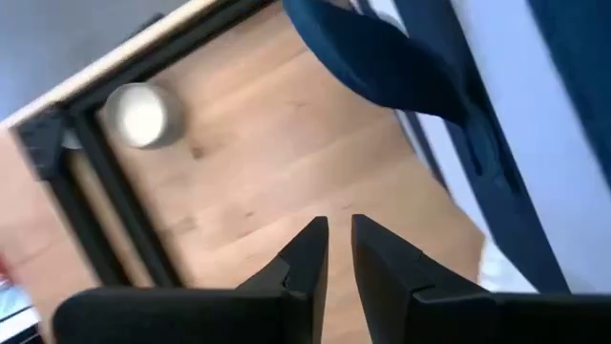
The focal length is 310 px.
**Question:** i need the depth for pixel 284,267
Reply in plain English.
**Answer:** Relative to the camera, pixel 284,267 sits at a depth of 68 mm.

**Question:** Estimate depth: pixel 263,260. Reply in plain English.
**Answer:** Pixel 263,260 sits 329 mm from the camera.

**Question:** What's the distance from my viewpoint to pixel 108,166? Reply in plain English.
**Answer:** The camera sees pixel 108,166 at a depth of 312 mm.

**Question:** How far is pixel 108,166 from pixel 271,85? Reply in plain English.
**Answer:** In the real scene, pixel 108,166 and pixel 271,85 are separated by 186 mm, point to point.

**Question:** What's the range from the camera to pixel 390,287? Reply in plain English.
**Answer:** The distance between the lens and pixel 390,287 is 64 mm.

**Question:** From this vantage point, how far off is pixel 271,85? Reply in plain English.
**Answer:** Looking through the camera, pixel 271,85 is about 302 mm away.

